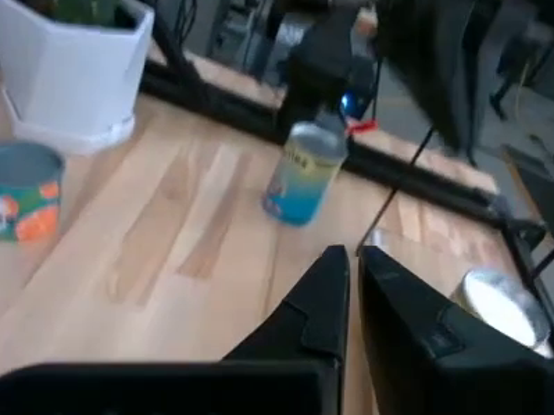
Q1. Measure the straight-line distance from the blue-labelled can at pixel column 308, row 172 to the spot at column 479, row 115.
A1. 267 millimetres

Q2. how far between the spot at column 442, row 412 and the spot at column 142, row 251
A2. 396 millimetres

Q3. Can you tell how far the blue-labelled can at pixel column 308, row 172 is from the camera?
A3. 477 millimetres

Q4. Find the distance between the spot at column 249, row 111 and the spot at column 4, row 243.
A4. 375 millimetres

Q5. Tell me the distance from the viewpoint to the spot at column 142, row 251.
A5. 424 millimetres

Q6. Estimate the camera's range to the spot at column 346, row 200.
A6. 602 millimetres

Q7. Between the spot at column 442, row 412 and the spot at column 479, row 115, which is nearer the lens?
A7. the spot at column 442, row 412

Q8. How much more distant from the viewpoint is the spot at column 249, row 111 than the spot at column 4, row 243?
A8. 283 millimetres

